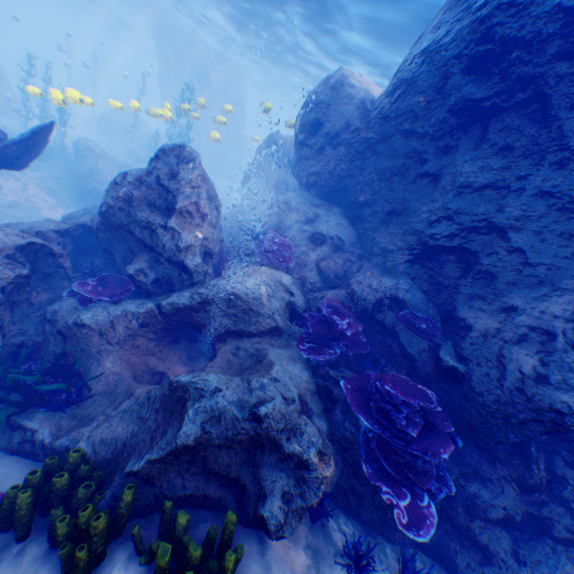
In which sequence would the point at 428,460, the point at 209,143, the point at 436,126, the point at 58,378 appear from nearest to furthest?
the point at 428,460
the point at 58,378
the point at 436,126
the point at 209,143

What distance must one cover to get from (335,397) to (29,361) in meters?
6.19

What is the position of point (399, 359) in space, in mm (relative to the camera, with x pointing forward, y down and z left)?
(6039, 1519, -2368)

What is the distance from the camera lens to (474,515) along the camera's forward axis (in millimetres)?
4715

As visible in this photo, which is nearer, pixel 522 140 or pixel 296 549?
pixel 296 549

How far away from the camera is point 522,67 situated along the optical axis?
16.0ft

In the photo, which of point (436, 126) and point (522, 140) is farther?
point (436, 126)

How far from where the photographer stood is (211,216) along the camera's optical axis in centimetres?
727

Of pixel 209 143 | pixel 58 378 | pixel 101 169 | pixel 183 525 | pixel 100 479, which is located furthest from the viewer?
pixel 209 143

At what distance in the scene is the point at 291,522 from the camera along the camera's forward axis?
3.70 m

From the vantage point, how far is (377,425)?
446 cm

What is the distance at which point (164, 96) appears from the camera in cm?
3634

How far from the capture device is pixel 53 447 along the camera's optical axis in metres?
4.27

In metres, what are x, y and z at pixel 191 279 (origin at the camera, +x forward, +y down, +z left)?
(6.66, -0.18, 2.22)

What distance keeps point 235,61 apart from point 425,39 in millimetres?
35669

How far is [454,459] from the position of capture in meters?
5.05

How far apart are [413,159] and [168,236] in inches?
230

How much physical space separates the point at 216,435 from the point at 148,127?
38302mm

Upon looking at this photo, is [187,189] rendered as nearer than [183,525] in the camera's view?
No

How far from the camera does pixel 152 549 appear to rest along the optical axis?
3.11 m

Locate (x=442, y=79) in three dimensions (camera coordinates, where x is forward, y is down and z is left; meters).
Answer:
(5.81, -4.20, -3.15)

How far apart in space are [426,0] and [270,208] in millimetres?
10855

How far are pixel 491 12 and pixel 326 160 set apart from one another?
14.8ft
